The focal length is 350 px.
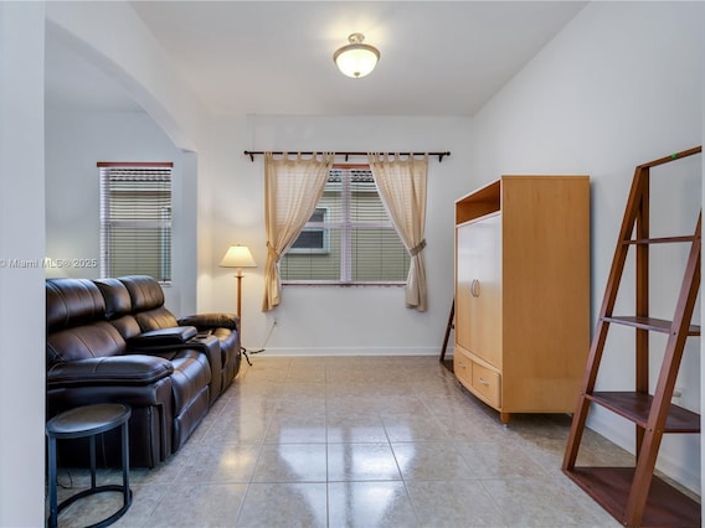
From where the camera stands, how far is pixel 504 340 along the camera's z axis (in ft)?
7.85

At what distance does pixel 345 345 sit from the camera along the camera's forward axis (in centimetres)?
422

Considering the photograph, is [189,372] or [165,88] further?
[165,88]

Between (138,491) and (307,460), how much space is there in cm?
85

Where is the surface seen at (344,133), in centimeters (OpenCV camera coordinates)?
(-11, -158, 421)

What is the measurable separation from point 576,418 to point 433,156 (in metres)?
3.20

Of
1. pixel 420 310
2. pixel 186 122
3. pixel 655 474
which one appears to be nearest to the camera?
pixel 655 474

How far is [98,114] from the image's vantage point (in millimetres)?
3966

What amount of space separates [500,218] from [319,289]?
237 centimetres

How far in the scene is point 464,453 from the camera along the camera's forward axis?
2092 mm

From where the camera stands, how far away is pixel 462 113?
4.25 m

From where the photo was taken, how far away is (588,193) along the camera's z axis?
7.94 feet

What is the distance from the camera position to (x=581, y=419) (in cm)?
192

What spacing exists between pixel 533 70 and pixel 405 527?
138 inches

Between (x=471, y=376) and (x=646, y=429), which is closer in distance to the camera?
(x=646, y=429)

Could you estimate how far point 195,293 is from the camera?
3661 mm

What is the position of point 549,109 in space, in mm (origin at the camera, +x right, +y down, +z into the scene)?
(1565, -1236, 2872)

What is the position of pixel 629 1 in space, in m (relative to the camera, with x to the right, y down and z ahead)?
(1.63, -1.55, 2.15)

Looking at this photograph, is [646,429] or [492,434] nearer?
[646,429]

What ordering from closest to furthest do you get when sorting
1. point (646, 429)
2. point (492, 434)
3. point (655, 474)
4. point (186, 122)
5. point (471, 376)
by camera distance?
point (646, 429)
point (655, 474)
point (492, 434)
point (471, 376)
point (186, 122)

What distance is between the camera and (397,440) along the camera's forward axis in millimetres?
2211

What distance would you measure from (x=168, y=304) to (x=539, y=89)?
14.4 ft

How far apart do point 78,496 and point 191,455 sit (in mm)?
536
